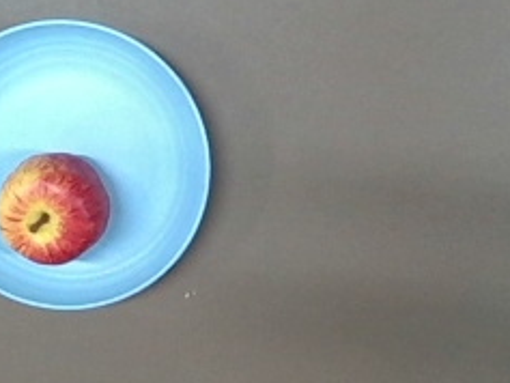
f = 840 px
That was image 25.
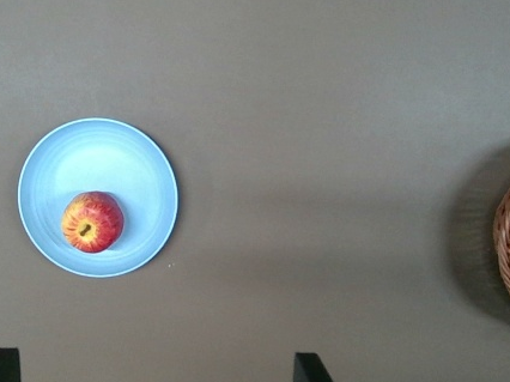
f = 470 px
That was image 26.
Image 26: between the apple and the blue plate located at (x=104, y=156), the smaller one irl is the apple.
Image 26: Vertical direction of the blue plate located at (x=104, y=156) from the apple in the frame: up
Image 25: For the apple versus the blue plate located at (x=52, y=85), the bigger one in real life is the blue plate.
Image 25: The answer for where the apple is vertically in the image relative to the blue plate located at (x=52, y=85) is down.
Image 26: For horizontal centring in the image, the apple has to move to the right.
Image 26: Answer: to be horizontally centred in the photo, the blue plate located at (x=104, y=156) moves right.
